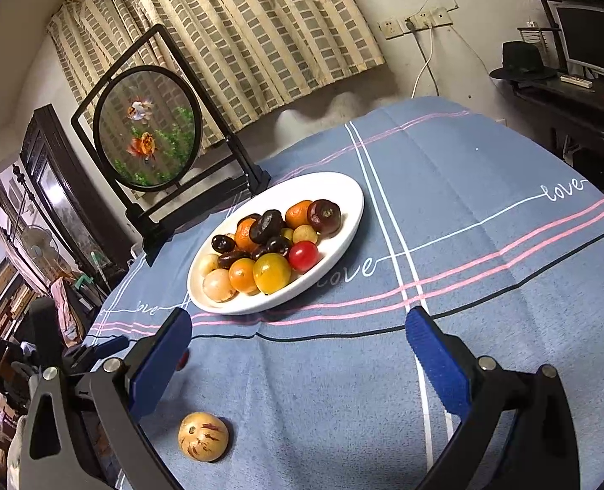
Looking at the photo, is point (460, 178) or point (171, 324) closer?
point (171, 324)

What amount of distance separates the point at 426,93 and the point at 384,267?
102.6 cm

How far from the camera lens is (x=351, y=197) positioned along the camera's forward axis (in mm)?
305

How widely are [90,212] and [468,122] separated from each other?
73.92 inches

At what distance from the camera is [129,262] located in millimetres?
1384

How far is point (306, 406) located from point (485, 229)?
20.4 cm

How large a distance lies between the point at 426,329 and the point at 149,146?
606mm

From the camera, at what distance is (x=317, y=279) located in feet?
0.779

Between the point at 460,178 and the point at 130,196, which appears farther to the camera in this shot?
the point at 130,196

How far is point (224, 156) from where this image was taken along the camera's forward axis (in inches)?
45.79

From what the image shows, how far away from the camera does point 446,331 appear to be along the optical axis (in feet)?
0.491

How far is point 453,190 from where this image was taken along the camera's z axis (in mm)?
238

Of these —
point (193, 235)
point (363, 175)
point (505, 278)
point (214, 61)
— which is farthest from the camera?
point (214, 61)

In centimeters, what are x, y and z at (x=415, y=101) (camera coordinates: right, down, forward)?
(26.3, -32.7, 48.5)

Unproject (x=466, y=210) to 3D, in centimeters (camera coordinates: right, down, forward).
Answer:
(15.7, -3.1, 21.0)

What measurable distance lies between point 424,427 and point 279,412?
0.345 feet

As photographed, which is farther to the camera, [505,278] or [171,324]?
[505,278]

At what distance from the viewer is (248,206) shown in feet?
1.412

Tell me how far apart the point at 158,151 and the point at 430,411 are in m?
0.624

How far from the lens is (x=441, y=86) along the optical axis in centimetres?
84.3

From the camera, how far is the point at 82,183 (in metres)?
1.200

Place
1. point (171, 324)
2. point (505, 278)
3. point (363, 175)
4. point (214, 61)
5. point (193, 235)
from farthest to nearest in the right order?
1. point (214, 61)
2. point (193, 235)
3. point (363, 175)
4. point (505, 278)
5. point (171, 324)

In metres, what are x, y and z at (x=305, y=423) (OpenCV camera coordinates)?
(0.003, 0.126, 0.150)
